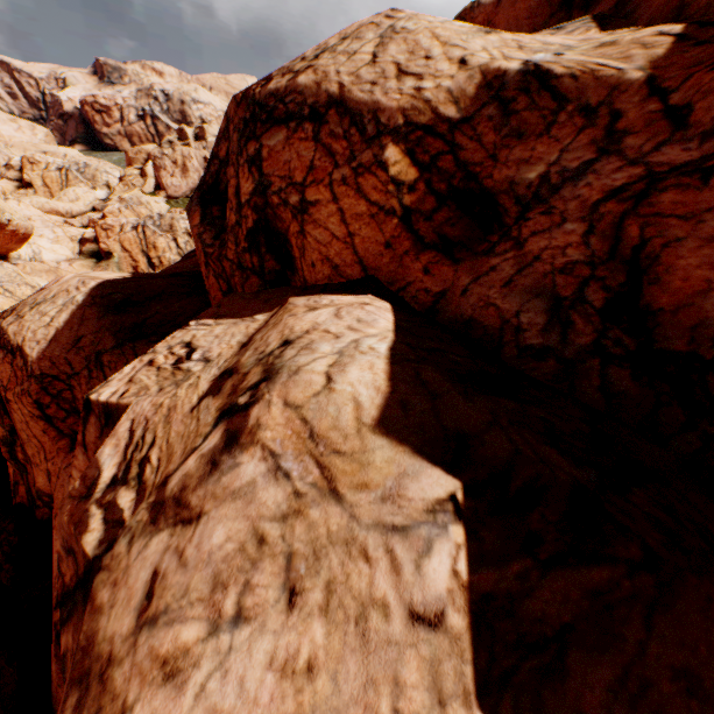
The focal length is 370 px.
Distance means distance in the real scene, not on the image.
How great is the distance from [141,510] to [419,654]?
14.3 ft

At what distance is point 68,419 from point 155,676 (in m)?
14.8

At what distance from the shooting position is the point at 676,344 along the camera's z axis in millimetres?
6319

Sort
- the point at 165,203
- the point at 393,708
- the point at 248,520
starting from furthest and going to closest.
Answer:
the point at 165,203
the point at 248,520
the point at 393,708

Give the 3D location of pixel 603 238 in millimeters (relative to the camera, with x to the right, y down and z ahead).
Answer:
(4626, -2222, 6913)

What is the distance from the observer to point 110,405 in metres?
8.00

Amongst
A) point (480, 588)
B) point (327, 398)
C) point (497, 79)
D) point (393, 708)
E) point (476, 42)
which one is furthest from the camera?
point (476, 42)

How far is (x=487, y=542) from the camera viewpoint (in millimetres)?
3975

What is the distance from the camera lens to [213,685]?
3640mm

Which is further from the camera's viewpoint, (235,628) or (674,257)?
(674,257)

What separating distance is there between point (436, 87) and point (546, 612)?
9.47 m

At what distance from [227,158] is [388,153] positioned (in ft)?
26.8

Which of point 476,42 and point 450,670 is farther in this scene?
point 476,42

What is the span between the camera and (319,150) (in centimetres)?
916

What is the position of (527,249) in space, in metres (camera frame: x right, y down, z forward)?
(3.43, -2.16, 7.47)

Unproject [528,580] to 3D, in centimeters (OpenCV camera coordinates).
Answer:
(174, 227, 373)

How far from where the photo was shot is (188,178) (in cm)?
5219

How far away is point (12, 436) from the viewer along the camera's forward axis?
1754 cm

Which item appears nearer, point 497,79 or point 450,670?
point 450,670

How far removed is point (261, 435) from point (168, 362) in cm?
449

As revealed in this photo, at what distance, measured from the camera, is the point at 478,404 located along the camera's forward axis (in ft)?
17.0

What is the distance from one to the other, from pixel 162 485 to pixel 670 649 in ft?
20.8

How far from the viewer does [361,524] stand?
4.35 m
